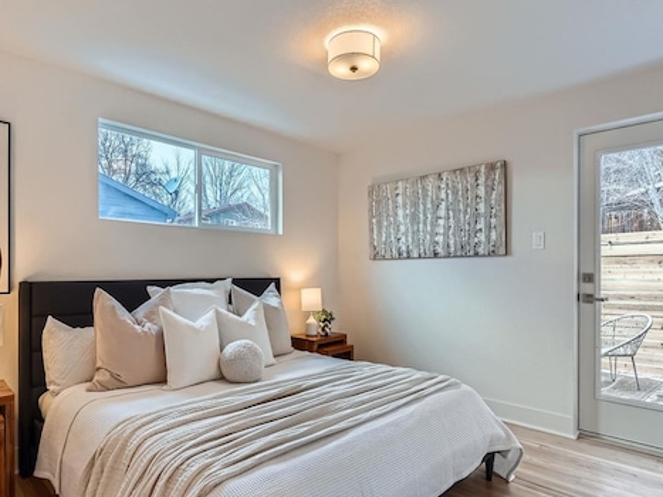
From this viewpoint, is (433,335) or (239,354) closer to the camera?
(239,354)

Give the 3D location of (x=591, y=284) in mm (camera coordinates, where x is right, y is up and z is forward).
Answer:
(1841, -267, 3114)

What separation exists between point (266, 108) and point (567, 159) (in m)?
2.26

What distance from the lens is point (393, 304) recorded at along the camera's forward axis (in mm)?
4104

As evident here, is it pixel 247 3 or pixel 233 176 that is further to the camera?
pixel 233 176

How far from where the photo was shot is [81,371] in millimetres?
2256

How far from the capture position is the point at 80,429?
1.80 m

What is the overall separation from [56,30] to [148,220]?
4.18 ft

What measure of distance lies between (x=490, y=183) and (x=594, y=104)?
0.83 m

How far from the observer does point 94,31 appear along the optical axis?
7.40 ft

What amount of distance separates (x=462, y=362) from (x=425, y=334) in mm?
407

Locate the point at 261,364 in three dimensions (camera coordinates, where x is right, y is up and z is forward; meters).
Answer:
(-0.41, -0.68, 2.41)

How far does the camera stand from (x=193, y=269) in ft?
10.8

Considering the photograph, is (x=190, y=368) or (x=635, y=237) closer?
(x=190, y=368)

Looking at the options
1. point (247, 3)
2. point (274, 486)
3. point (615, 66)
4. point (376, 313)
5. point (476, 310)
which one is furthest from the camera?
point (376, 313)

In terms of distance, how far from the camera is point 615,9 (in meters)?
2.21

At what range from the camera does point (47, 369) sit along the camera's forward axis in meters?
2.25

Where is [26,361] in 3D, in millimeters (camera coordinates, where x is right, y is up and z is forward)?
(-1743, -646, 2295)

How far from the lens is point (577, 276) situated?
3138 mm

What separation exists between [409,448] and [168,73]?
2.60 meters

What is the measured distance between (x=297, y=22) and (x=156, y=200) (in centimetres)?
169

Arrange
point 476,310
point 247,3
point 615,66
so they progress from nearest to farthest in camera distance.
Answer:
1. point 247,3
2. point 615,66
3. point 476,310

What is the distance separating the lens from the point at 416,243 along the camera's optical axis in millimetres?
3926
